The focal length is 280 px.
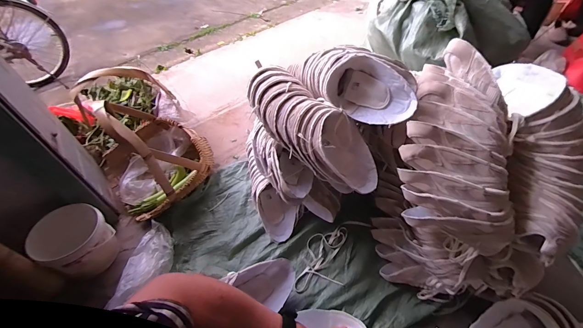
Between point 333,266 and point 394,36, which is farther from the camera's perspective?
point 394,36

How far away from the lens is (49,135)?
2.849 feet

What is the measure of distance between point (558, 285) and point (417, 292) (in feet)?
1.803

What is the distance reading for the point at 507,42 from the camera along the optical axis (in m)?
1.066

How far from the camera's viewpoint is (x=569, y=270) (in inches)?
37.20

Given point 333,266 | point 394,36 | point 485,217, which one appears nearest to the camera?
point 485,217

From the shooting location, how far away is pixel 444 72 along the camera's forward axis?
26.13 inches

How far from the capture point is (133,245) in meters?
1.026

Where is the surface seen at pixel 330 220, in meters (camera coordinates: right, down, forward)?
(0.138, 0.199, 0.969)

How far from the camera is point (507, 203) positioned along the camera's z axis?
60.9cm

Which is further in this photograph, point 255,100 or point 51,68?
point 51,68

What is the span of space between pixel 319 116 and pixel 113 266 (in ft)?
2.981

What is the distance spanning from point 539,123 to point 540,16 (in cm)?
132.6

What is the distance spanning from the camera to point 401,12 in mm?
1284

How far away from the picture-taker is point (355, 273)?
3.004ft

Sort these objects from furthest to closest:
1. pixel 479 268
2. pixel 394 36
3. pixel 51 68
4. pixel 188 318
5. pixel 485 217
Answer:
pixel 51 68 > pixel 394 36 > pixel 479 268 > pixel 485 217 > pixel 188 318

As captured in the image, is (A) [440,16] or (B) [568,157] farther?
(A) [440,16]

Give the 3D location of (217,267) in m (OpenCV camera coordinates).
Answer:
(-0.255, 0.358, 0.954)

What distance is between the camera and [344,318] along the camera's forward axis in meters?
0.801

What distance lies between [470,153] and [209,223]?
0.873m

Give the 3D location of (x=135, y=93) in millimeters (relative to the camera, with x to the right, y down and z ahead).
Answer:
(-740, -336, 1305)

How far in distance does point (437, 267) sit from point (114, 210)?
1181 mm

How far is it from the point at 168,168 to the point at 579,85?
7.093 ft
